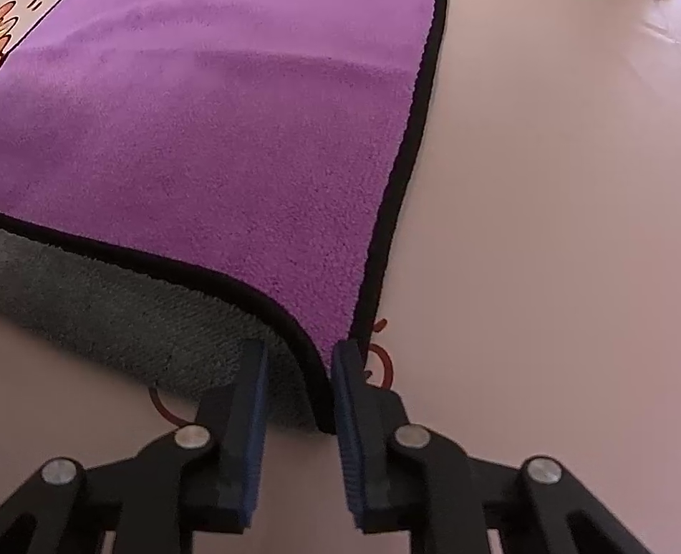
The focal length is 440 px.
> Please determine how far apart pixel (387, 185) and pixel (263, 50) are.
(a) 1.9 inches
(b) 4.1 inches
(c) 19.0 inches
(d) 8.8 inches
(b) 4.1 inches
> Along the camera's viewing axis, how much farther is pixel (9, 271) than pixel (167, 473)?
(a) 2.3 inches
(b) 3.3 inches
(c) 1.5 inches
(b) 3.3 inches
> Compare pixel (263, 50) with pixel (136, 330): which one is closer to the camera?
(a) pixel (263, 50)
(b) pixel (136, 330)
(b) pixel (136, 330)
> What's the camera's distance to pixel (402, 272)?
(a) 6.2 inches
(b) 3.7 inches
(a) 6.2 inches
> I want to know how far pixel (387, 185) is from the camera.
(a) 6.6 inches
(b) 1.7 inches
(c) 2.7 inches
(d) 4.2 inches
(a) 6.6 inches
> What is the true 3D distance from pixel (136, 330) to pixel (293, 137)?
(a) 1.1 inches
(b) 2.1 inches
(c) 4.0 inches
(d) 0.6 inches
(c) 4.0 inches
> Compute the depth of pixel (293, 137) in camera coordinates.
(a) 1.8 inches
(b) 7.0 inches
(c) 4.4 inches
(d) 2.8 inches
(b) 7.0 inches
